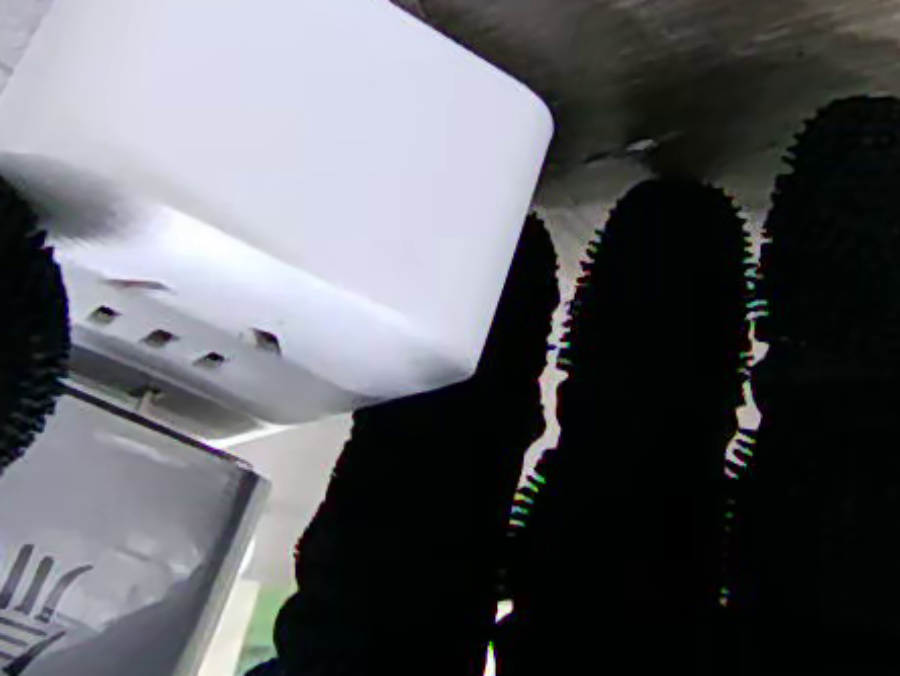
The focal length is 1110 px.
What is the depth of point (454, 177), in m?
0.10
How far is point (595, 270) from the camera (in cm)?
10.7
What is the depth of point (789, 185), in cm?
10.1
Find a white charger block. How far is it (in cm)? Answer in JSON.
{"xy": [270, 154], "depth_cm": 8.6}
